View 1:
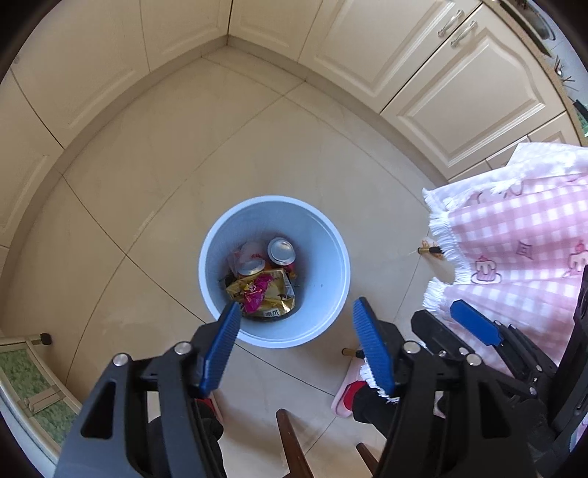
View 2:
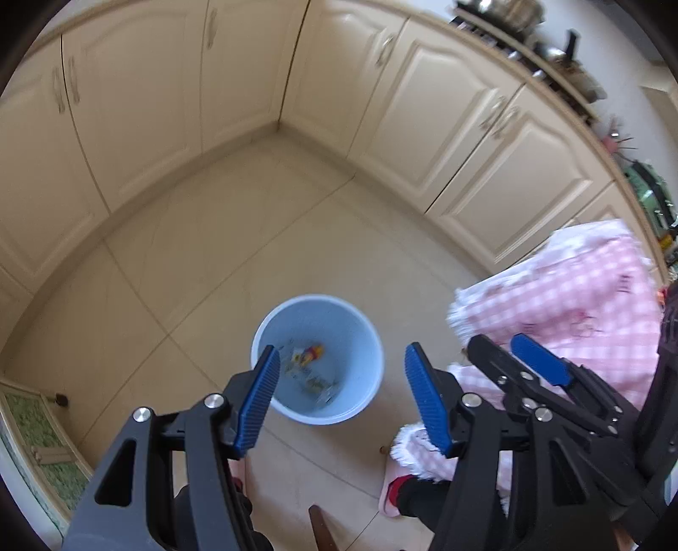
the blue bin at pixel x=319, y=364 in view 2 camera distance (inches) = 26.9
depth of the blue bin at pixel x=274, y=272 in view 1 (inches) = 18.7
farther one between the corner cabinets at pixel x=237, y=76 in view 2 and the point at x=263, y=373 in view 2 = corner cabinets at pixel x=237, y=76 in view 2
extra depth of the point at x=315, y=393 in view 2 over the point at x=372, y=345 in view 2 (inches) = 4.9
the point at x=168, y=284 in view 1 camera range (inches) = 20.6
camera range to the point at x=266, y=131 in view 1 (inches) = 27.4
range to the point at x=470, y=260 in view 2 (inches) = 39.7
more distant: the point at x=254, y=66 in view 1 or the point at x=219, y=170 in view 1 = point at x=254, y=66 in view 1
